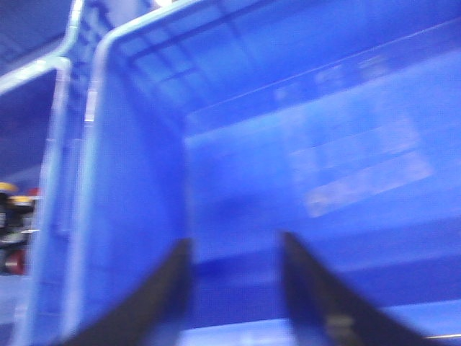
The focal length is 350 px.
To be level with the blue crate at pixel (247,120), the gripper must still advance 36.3 centimetres.
In this image, the blue crate at pixel (247,120) sits on the gripper's right.
